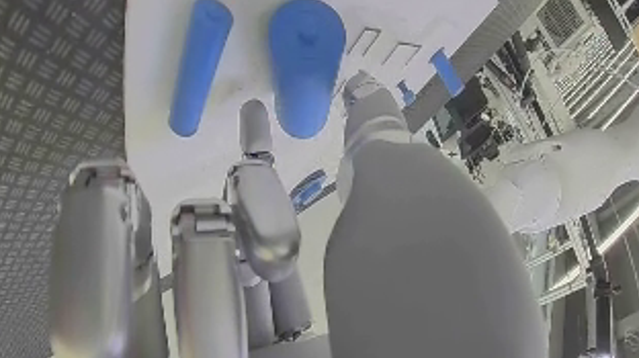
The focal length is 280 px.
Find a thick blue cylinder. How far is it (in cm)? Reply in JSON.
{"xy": [304, 66], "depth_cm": 11.0}
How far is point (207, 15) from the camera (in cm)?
8.2
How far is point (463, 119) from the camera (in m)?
1.739
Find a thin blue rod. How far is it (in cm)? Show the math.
Location: (201, 66)
Endpoints: (185, 136), (215, 1)
Size in pixels = sqrt((215 - 185)^2 + (136 - 1)^2) = 138 px
True size: about 4.8 cm
Depth = focal length * true size / size in pixels = 280 * 4.8 / 138 = 9.7 cm
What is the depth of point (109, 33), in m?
0.075
